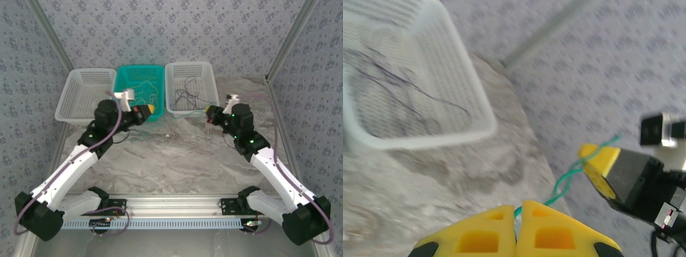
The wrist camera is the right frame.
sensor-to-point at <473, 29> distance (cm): 70
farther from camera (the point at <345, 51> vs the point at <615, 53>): point at <615, 53>
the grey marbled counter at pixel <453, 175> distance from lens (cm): 47
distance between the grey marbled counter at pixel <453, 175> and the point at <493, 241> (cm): 42
